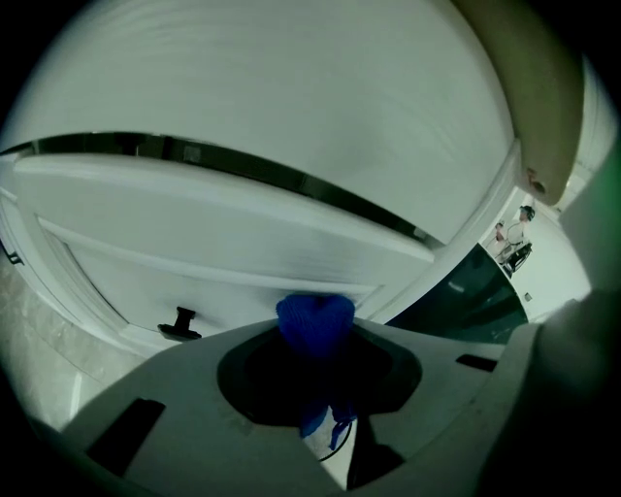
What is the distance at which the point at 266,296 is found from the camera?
3.45 inches

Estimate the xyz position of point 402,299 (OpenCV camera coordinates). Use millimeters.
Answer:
(82, 48, 117)

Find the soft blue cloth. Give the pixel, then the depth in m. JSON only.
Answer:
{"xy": [316, 324], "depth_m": 0.076}

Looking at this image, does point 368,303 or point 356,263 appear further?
point 368,303

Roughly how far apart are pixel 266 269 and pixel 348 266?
0.044 m

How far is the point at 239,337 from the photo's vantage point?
0.066 metres

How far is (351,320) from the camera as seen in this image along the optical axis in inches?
3.32

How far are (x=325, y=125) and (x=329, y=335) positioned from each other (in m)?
0.092

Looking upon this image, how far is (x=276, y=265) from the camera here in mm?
63

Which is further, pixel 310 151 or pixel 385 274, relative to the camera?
pixel 385 274

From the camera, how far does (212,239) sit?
57 mm

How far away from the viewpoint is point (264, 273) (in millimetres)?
76

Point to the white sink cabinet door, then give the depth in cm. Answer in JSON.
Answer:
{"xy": [242, 243], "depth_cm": 4.9}

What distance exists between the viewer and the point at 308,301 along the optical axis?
0.273 feet

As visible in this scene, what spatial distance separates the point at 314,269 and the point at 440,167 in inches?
2.82

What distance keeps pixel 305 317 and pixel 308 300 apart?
11mm

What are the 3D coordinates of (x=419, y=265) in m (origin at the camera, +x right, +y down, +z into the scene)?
(0.068, 0.012, 0.080)

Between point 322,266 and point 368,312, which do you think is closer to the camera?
point 322,266

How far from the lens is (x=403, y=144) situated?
35mm
